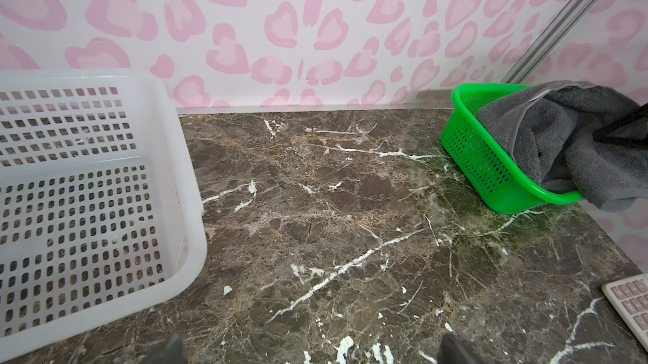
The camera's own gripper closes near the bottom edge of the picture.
Hey, is the white basket @ [75, 205] within 500 mm of your fingertips right now?
Yes

